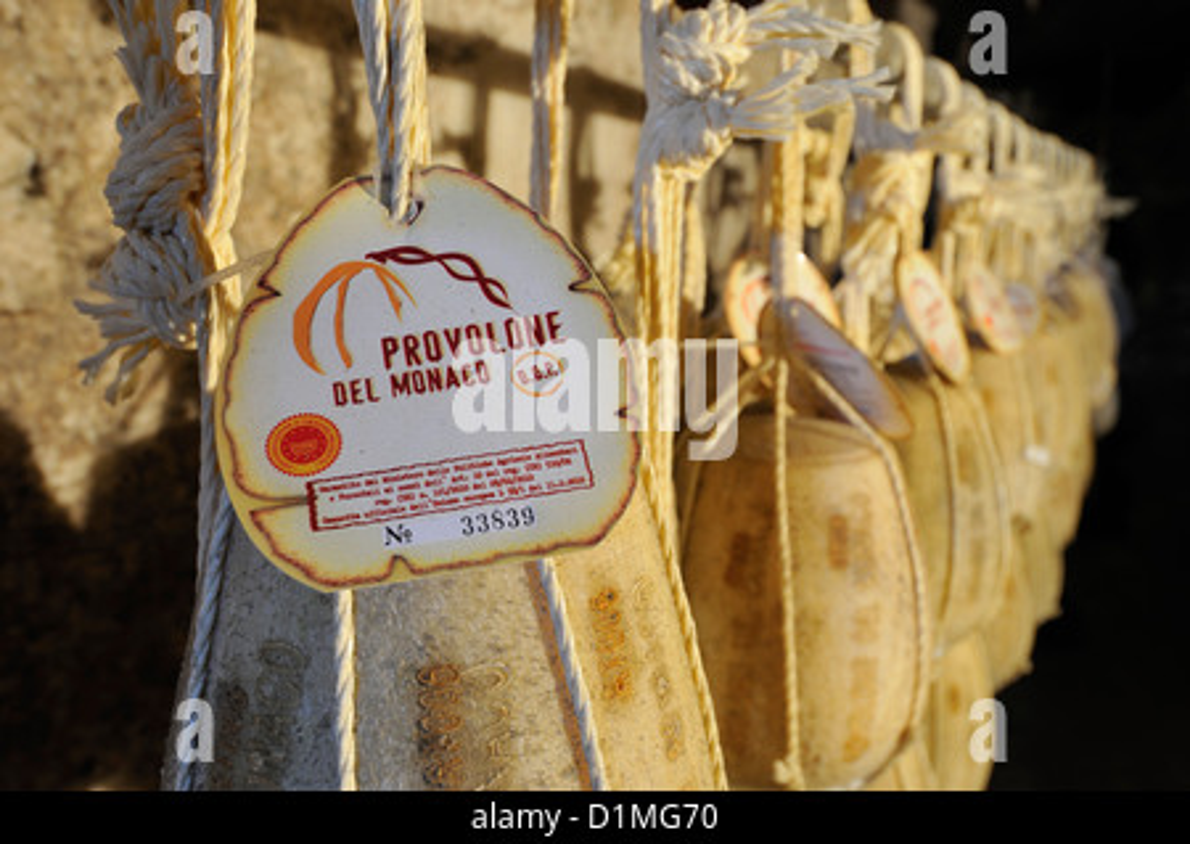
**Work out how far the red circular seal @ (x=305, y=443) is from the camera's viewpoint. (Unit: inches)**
10.9 inches or so.

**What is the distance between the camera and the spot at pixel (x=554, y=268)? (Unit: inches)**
Somewhere near 11.1 inches.

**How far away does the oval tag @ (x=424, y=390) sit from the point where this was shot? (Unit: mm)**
About 279 millimeters.

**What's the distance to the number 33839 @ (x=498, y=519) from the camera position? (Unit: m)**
0.282 meters.

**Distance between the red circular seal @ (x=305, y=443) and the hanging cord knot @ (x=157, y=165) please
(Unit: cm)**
My estimate is 7.1 centimeters.

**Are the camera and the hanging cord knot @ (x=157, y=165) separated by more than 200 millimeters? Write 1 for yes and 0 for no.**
1

